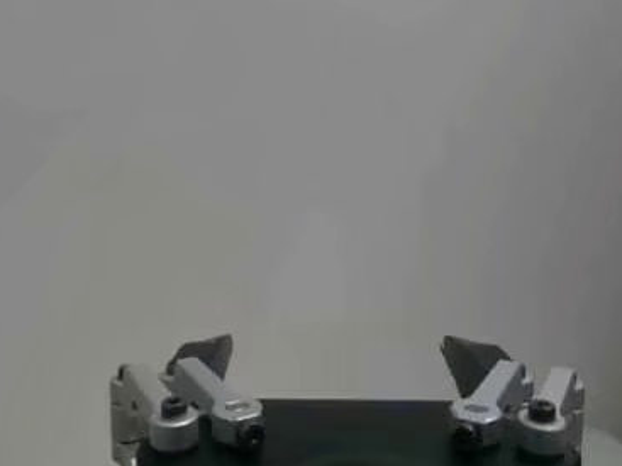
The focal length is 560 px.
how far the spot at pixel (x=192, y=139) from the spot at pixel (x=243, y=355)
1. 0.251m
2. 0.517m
1
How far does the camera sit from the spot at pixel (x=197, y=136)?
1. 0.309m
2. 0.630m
2
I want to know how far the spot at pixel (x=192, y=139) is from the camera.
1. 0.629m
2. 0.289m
1
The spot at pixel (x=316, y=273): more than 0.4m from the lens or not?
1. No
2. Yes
2
